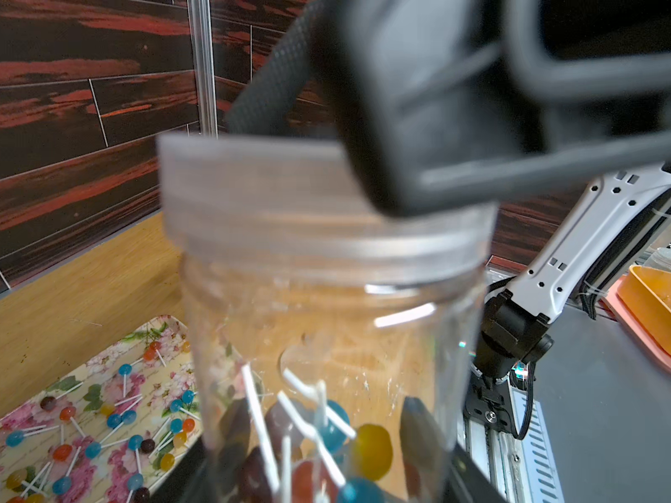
- Nearer to camera: the surface at column 147, row 351, or the surface at column 199, row 37? Answer in a sentence.
- In this photo, of the surface at column 147, row 351 and the surface at column 199, row 37, the one closer to the camera is the surface at column 147, row 351.
- Nearer to camera: the surface at column 202, row 434, or the surface at column 91, row 350? Answer in a sentence.
- In this photo, of the surface at column 202, row 434 and the surface at column 91, row 350, the one closer to the camera is the surface at column 202, row 434.
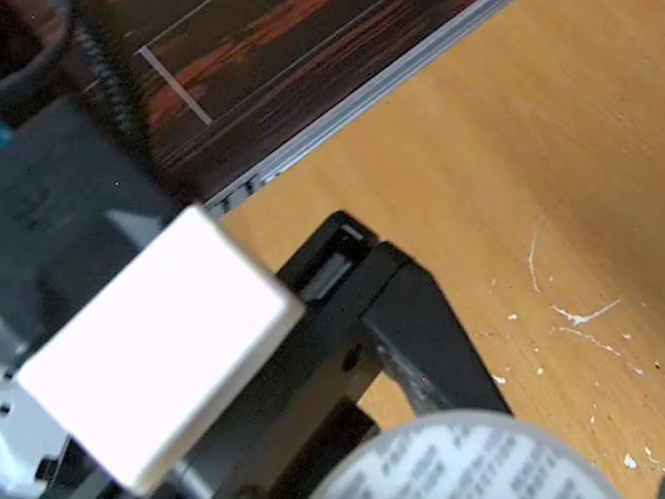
- Nearer to camera: the surface at column 45, row 236, or the surface at column 359, row 154? Answer in a sentence.
- In this photo, of the surface at column 45, row 236 and the surface at column 359, row 154, the one closer to the camera is the surface at column 45, row 236.
- Nearer to camera: the surface at column 492, row 182, or the surface at column 95, row 31? Answer in a sentence.
- In this photo, of the surface at column 492, row 182 and the surface at column 95, row 31, the one closer to the camera is the surface at column 95, row 31.
